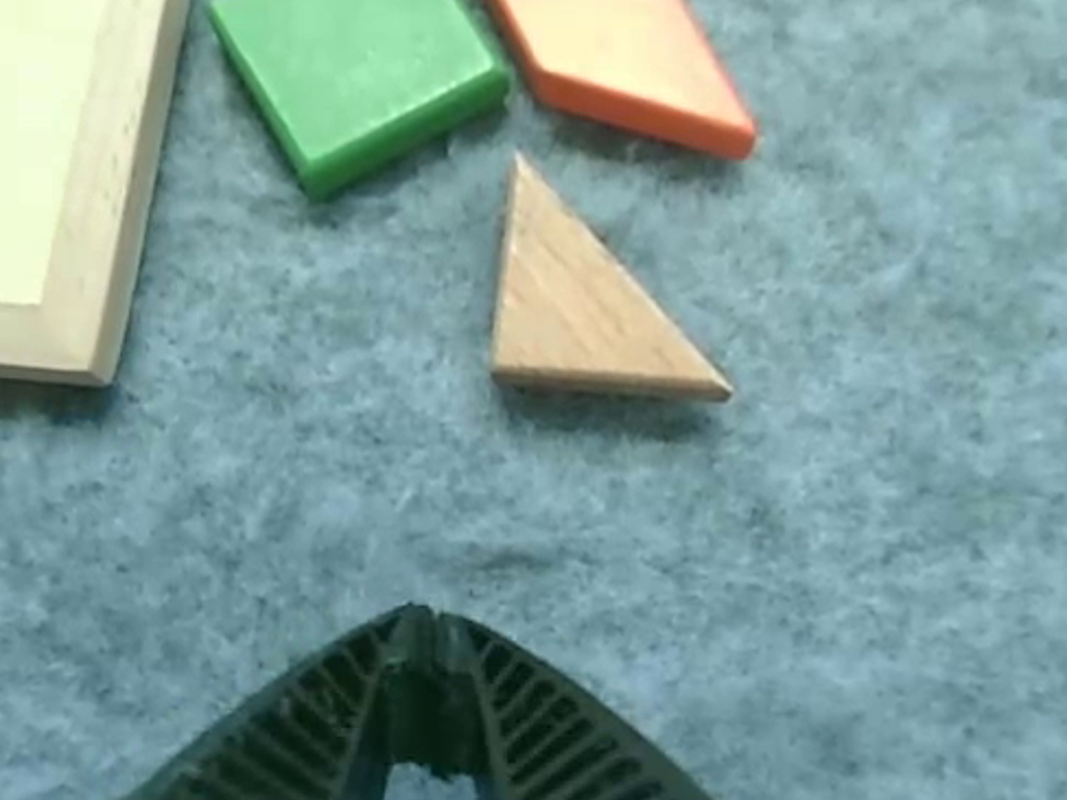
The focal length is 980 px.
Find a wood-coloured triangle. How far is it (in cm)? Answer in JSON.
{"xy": [580, 307], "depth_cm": 14.4}
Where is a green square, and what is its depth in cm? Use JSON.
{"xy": [357, 53], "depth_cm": 15.3}
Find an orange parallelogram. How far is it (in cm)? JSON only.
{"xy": [602, 29], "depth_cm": 15.4}
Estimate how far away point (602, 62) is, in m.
0.15
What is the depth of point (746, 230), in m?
0.16
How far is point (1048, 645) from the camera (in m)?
0.14
